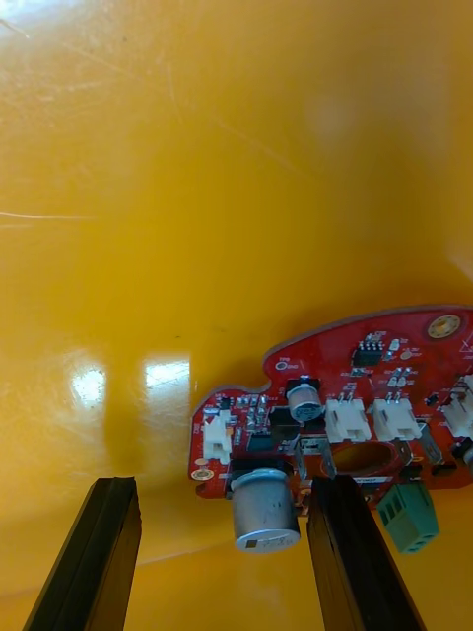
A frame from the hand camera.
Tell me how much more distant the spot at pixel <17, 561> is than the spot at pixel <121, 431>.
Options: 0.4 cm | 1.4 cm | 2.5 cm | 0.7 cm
2.5 cm
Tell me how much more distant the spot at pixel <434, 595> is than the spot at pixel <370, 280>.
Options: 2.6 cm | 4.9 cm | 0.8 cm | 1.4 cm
2.6 cm
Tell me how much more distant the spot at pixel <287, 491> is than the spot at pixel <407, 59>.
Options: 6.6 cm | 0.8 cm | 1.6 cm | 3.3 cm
3.3 cm
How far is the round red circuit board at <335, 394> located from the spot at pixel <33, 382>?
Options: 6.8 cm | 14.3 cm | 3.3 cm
6.8 cm
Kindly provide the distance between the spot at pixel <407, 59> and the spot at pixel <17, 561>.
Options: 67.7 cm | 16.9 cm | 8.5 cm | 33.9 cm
16.9 cm
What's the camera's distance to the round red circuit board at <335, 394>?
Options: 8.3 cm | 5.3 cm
8.3 cm
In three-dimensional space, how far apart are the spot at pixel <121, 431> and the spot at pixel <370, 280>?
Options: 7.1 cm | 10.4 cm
7.1 cm
